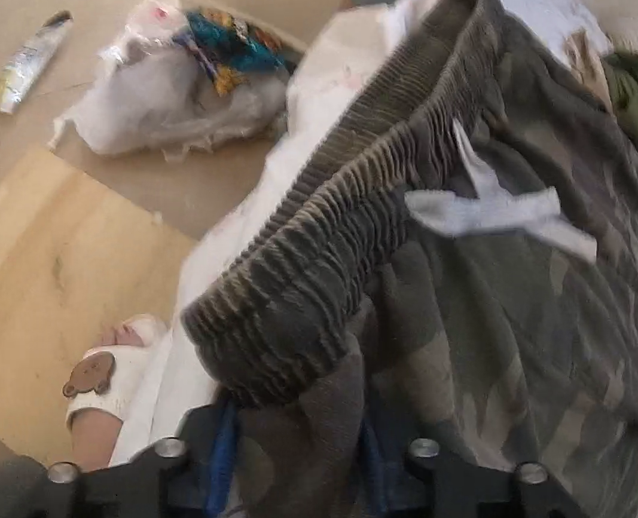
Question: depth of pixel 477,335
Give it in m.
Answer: Depth: 0.133 metres.

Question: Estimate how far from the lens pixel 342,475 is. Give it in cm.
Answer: Depth: 8.3 centimetres.

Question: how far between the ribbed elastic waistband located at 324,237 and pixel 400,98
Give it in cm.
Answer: That's roughly 7.7 centimetres.

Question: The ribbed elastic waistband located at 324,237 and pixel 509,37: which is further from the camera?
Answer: I think pixel 509,37.

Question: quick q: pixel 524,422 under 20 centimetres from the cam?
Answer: yep

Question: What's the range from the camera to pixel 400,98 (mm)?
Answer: 134 millimetres from the camera.

